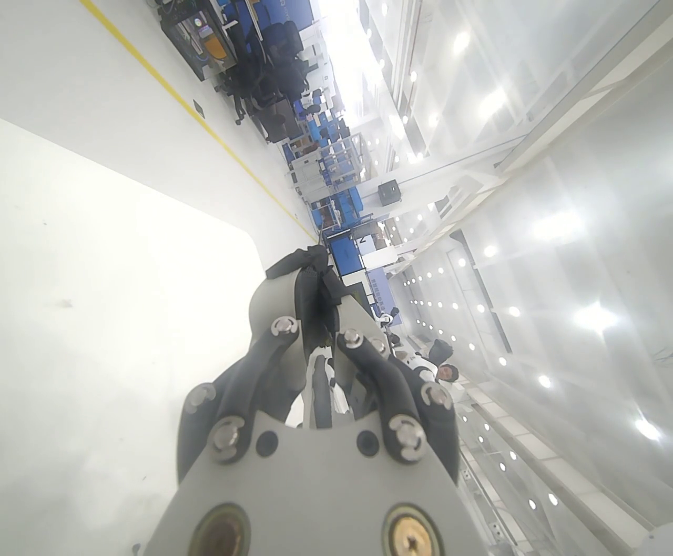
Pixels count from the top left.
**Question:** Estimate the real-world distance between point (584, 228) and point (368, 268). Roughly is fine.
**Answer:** 4.0 m or so.

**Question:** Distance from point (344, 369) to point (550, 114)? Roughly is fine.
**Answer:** The distance is about 5.1 m.

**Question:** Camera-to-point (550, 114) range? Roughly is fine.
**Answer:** It's about 3.3 m away.

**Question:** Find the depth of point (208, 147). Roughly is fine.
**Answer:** Maybe 2.1 m.

